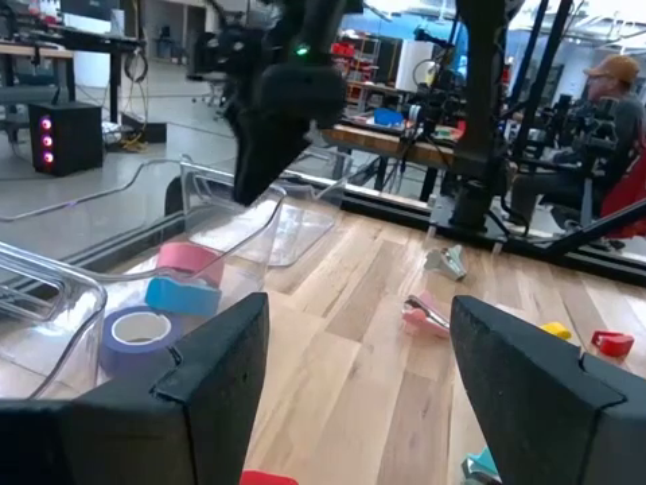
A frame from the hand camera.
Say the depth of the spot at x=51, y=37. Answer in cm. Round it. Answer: The camera is 358 cm from the spot at x=51, y=37.
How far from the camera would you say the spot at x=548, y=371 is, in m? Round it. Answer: It's roughly 0.07 m from the lens.
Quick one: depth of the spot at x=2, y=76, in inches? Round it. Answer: Looks like 140 in.
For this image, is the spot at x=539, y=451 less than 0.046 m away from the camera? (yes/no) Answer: no
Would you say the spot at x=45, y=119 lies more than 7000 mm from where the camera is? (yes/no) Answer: no
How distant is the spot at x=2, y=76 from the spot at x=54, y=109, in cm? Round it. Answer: 82 cm
